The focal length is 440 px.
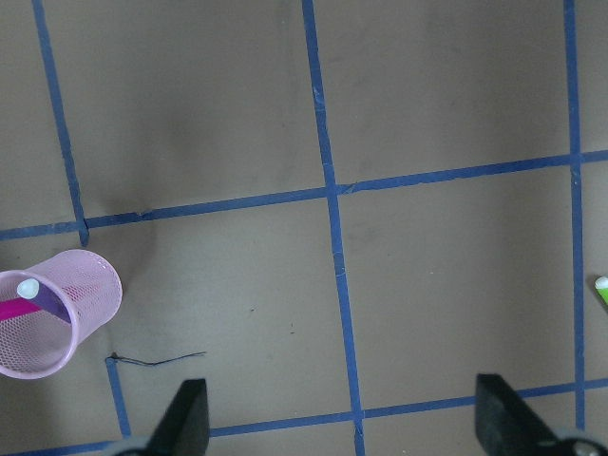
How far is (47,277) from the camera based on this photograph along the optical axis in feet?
1.144

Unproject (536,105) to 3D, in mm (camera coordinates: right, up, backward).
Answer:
(215, 113, -416)

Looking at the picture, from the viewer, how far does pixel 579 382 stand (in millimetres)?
464

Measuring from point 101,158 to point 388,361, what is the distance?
13.79 inches

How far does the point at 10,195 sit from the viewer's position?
42.4 centimetres

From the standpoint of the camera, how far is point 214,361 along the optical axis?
1.491 ft

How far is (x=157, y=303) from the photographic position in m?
0.443

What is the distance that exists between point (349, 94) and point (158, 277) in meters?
0.259

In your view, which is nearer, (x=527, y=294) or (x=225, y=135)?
(x=225, y=135)

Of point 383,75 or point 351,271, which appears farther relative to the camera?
point 351,271

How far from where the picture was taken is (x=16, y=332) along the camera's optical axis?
15.18 inches

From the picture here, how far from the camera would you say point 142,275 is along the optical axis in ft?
1.439

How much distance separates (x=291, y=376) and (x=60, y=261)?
9.78 inches

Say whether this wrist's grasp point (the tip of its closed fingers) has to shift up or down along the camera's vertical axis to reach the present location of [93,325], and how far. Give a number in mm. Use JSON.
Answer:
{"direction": "down", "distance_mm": 29}

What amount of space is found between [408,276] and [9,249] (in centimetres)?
39.9

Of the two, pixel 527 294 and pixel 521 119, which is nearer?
pixel 521 119

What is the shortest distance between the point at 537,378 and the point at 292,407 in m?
0.261

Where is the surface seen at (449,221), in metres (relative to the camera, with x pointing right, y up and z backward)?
(0.138, 0.003, -0.434)

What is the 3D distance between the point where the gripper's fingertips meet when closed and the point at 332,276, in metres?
0.282

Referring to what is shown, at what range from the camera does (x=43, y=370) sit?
1.157ft

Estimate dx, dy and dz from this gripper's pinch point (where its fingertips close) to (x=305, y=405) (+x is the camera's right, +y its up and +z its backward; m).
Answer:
(-0.015, -0.130, -0.305)

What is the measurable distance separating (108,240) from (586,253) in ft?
1.565

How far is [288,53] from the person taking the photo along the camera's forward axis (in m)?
0.406

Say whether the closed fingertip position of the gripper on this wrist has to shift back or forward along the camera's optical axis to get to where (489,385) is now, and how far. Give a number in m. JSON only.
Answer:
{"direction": "back", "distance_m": 0.023}

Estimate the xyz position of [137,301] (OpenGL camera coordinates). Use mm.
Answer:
(-174, -77, -443)
